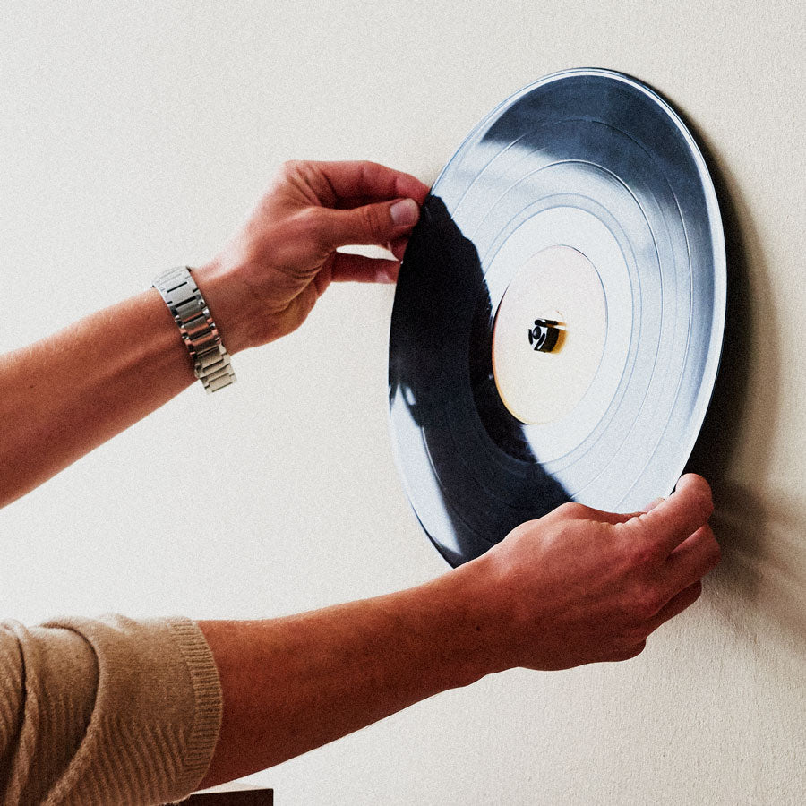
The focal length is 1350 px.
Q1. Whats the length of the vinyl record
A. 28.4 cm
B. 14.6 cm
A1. A

